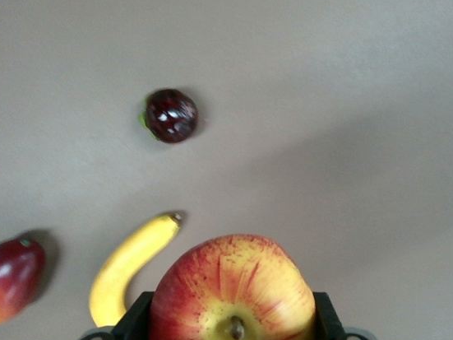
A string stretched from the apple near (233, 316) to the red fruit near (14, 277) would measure 36.1 centimeters.
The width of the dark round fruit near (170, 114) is 5.8 centimeters.
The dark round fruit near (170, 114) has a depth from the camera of 34.0 centimeters.
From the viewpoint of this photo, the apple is 12.3 centimeters away.
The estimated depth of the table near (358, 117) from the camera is 41.4 centimeters.
